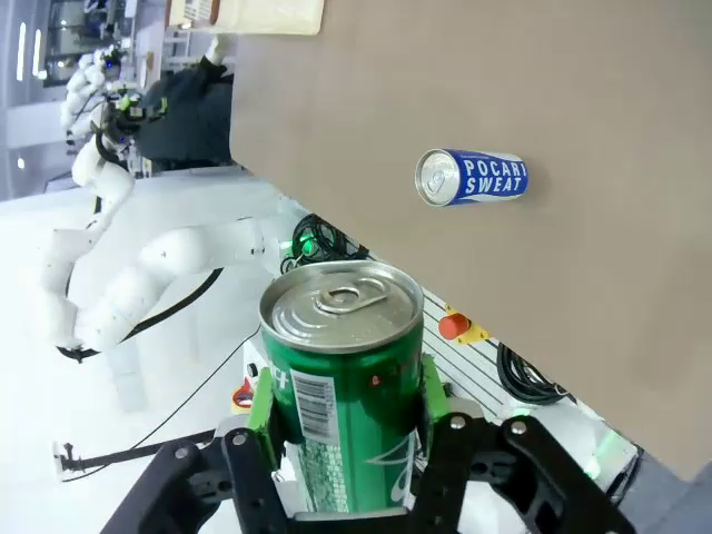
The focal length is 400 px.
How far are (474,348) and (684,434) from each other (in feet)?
1.35

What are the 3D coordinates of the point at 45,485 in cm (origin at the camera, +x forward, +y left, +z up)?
(174.1, 197.8, -134.2)

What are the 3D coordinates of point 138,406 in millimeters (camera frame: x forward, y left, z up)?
(2125, 1330, -806)

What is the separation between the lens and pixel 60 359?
1657mm

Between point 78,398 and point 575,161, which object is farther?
point 78,398

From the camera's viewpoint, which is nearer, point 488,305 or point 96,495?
point 488,305

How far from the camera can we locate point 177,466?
0.291ft

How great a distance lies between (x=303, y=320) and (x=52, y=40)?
238.87 inches

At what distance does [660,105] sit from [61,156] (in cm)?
618.3

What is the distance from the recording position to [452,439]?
0.10 meters

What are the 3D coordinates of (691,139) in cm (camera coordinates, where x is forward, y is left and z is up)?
(25.9, -30.8, 12.4)

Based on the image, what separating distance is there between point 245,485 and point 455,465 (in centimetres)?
5.1

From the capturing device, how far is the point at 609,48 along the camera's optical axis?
0.977ft

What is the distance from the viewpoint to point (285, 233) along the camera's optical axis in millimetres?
1015

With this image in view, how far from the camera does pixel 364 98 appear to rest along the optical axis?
0.59m

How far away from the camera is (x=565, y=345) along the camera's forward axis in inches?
16.19

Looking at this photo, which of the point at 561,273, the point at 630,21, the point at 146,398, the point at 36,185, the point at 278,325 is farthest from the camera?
the point at 36,185

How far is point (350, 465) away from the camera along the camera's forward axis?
124 mm

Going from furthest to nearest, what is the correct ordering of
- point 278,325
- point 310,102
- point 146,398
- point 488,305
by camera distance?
point 146,398, point 310,102, point 488,305, point 278,325

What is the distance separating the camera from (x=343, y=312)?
0.382 feet

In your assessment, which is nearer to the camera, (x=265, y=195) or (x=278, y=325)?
(x=278, y=325)

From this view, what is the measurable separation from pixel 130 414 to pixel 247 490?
2.57 meters

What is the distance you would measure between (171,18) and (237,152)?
402mm
